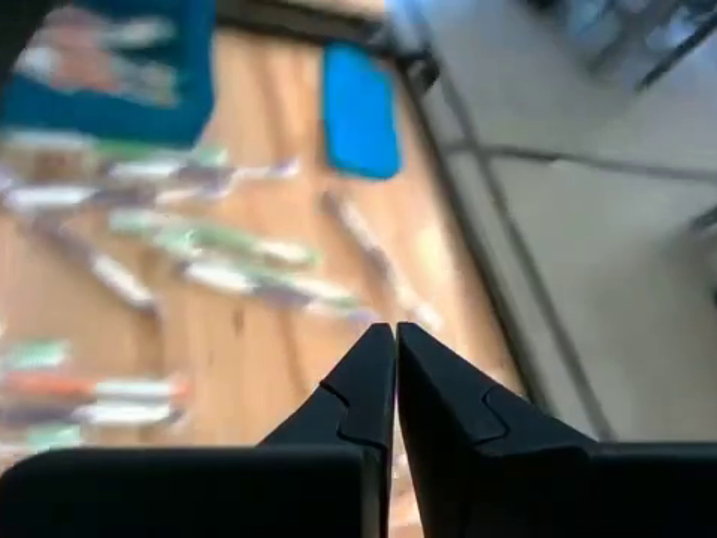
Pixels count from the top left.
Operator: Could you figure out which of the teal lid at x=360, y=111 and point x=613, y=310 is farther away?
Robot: point x=613, y=310
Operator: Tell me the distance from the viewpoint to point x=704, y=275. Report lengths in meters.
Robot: 2.487 meters
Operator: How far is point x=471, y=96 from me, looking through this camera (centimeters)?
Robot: 238.5 centimeters
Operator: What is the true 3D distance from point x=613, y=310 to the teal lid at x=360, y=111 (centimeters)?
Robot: 184.3 centimeters
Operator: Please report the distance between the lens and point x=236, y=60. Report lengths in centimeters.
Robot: 56.4 centimeters
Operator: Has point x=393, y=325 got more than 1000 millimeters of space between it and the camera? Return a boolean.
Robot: false
